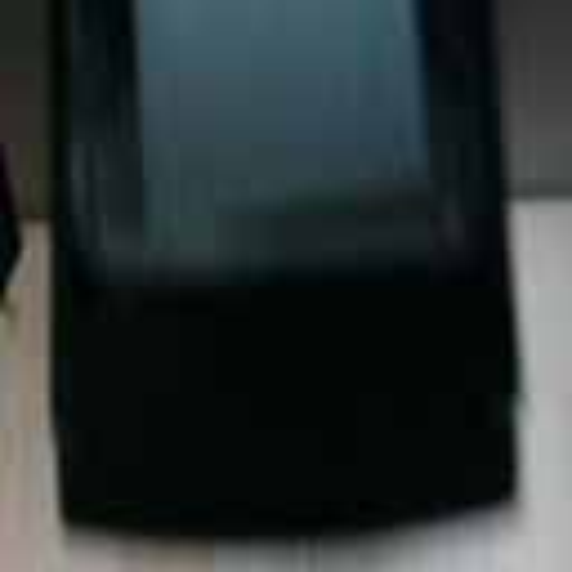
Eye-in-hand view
**Tell me if the surface at 29,453 is nearer to the camera than 0.45 m. Yes or no?**
yes

**If I'm looking through this camera, how far away is the surface at 20,355? Tell me briefly.**
Roughly 0.197 m.

**What's the camera depth reading for the surface at 46,453? Tell me briefly.**
Roughly 0.195 m from the viewpoint.

**what depth is the surface at 20,538 at
Tell me briefly.**
Approximately 0.193 m.

**How far away does the surface at 42,279 sit from the point where this was shot? Tell me briefly.**
Roughly 0.199 m.

**Tell me the distance from the viewpoint to the surface at 46,520. Tell me briefly.**
Roughly 0.193 m from the viewpoint.

**What's the camera's distance to the surface at 37,484? Tell me briefly.**
0.194 m from the camera.

